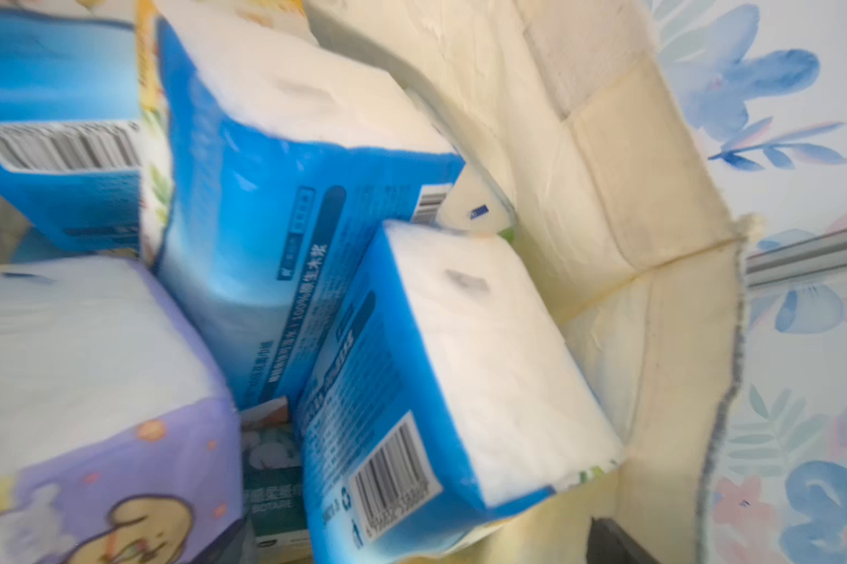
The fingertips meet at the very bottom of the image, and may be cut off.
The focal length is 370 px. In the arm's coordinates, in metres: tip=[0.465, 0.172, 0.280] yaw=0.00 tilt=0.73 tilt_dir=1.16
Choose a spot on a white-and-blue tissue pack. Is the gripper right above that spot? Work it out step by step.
White-and-blue tissue pack: at (451, 421)
Going straight down, the gripper lands at: (412, 520)
Error right in the picture ≈ 0.006 m
Error up in the picture ≈ 0.028 m
Picture right, in the arm's axes = (cos(yaw), sin(yaw)) = (cos(0.00), sin(0.00)) = (1.000, 0.000)
Picture up, in the arm's axes = (-sin(yaw), cos(yaw)) = (0.000, 1.000)
Move = error right · picture right + error up · picture up = 0.006 · (1.000, 0.000) + 0.028 · (0.000, 1.000) = (0.006, 0.028) m
New position = tip + move = (0.465, 0.172) + (0.006, 0.028) = (0.471, 0.200) m
Distance to move = √(0.006² + 0.028²) = 0.029 m
Lined up (within 0.02 m)? 0.029 ≥ 0.02, so no
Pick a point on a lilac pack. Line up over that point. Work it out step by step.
Lilac pack: at (85, 456)
Going straight down, the gripper lands at: (412, 520)
Error right in the picture ≈ -0.078 m
Error up in the picture ≈ 0.021 m
Picture right, in the arm's axes = (cos(yaw), sin(yaw)) = (cos(0.00), sin(0.00)) = (1.000, 0.000)
Picture up, in the arm's axes = (-sin(yaw), cos(yaw)) = (0.000, 1.000)
Move = error right · picture right + error up · picture up = -0.078 · (1.000, 0.000) + 0.021 · (0.000, 1.000) = (-0.078, 0.021) m
New position = tip + move = (0.465, 0.172) + (-0.078, 0.021) = (0.387, 0.193) m
Distance to move = √((-0.078)² + 0.021²) = 0.081 m
Lined up before the move (within 0.02 m)? 0.081 ≥ 0.02, so no
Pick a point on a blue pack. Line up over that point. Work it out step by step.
Blue pack: at (31, 76)
Going straight down, the gripper lands at: (412, 520)
Error right in the picture ≈ -0.128 m
Error up in the picture ≈ 0.132 m
Picture right, in the arm's axes = (cos(yaw), sin(yaw)) = (cos(0.00), sin(0.00)) = (1.000, 0.000)
Picture up, in the arm's axes = (-sin(yaw), cos(yaw)) = (0.000, 1.000)
Move = error right · picture right + error up · picture up = -0.128 · (1.000, 0.000) + 0.132 · (0.000, 1.000) = (-0.128, 0.132) m
New position = tip + move = (0.465, 0.172) + (-0.128, 0.132) = (0.337, 0.304) m
Distance to move = √((-0.128)² + 0.132²) = 0.184 m
Lined up before the move (within 0.02 m)? 0.184 ≥ 0.02, so no
